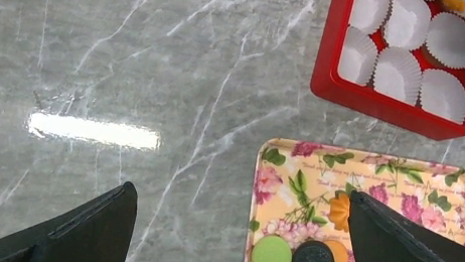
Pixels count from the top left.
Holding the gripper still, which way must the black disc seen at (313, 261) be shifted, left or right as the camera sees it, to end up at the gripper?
Left.
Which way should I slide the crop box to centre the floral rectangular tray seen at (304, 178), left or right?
Right.
